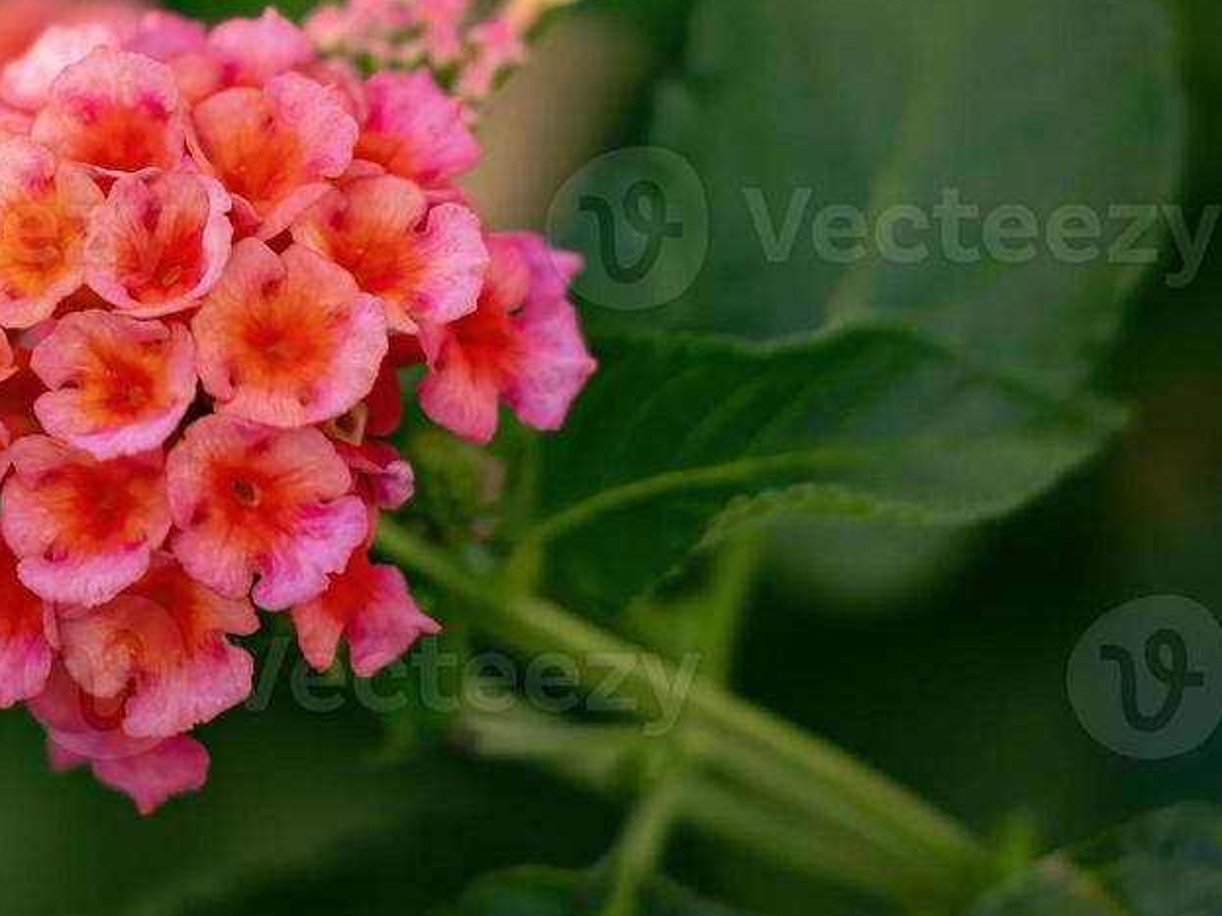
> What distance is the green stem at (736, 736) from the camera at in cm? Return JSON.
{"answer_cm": 14.5}
